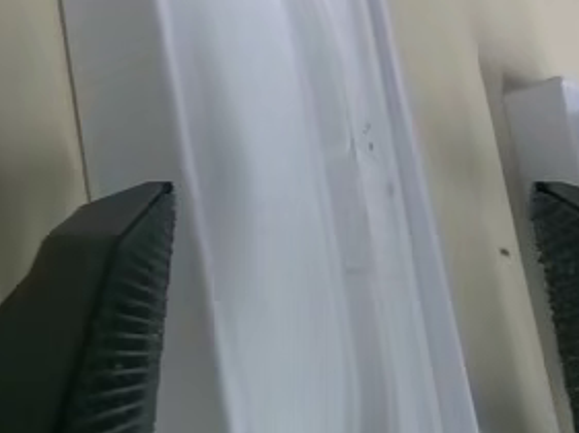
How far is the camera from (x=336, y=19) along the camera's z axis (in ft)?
0.67

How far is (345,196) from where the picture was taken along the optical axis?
0.20m

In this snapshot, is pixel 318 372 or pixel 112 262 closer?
pixel 112 262

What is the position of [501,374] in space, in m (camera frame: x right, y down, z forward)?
(0.073, 0.054, 0.285)

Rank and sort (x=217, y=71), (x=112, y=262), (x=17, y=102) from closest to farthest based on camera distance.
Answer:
1. (x=112, y=262)
2. (x=17, y=102)
3. (x=217, y=71)

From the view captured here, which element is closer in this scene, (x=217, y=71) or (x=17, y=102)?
(x=17, y=102)

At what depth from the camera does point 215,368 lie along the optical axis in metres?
0.12

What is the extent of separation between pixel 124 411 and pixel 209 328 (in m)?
0.04

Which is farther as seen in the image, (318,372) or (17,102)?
(318,372)

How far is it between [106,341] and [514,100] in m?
0.31

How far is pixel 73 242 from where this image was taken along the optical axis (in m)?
0.08

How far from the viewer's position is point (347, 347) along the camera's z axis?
0.19 m

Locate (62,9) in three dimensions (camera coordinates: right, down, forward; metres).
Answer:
(-0.039, -0.036, 0.137)

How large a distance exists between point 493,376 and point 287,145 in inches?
5.23

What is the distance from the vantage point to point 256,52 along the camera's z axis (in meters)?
0.18

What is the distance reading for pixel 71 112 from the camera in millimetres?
134

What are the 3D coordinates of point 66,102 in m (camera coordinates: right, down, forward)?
(-0.037, -0.019, 0.134)

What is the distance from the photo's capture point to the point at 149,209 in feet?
0.32

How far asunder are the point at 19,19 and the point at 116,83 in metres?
0.02

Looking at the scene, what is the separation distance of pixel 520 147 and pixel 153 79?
25.7 cm

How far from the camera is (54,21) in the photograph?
13.5 centimetres

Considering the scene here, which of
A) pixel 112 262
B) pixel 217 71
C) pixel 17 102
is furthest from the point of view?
pixel 217 71

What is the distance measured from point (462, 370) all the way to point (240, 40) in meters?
0.10
